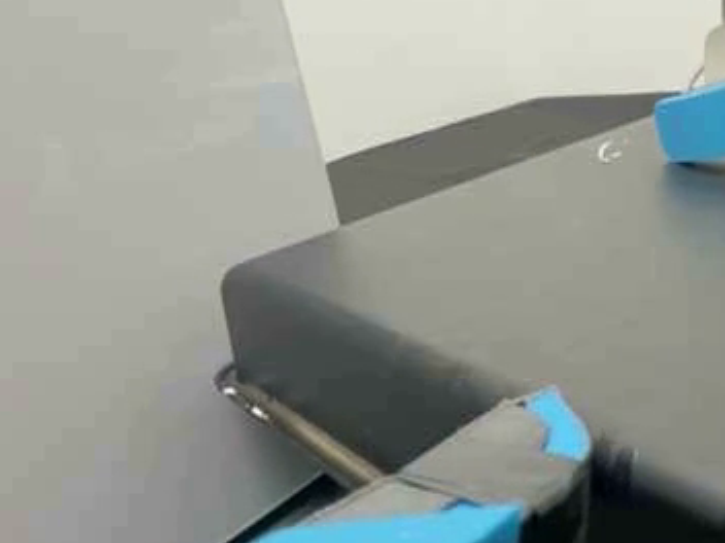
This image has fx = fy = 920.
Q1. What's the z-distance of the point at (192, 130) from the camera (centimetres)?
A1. 35.7 cm

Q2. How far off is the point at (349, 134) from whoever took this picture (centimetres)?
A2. 128.7 cm

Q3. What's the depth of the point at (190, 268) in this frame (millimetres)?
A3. 361 mm

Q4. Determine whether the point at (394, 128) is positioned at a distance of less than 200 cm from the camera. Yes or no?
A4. yes

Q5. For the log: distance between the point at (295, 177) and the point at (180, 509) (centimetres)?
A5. 14.2 cm

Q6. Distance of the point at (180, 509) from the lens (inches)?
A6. 14.4 in

